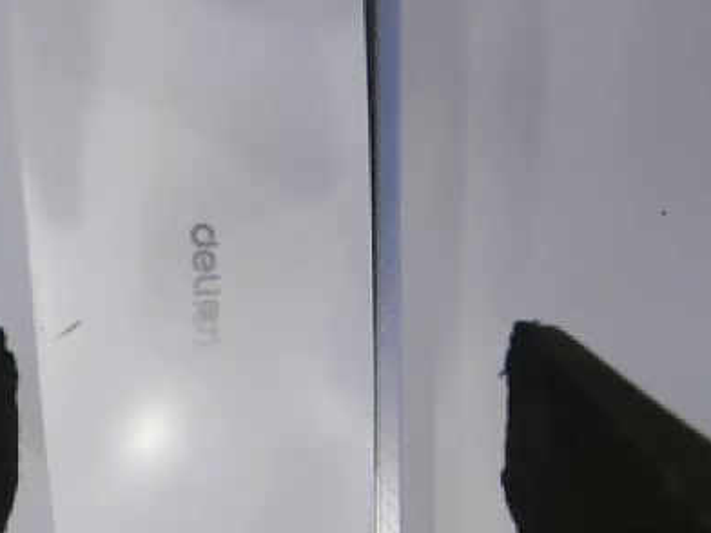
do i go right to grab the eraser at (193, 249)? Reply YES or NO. NO
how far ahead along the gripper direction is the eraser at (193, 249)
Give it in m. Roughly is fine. The along-axis distance from the fingertips to the eraser at (193, 249) works out to 0.04 meters.
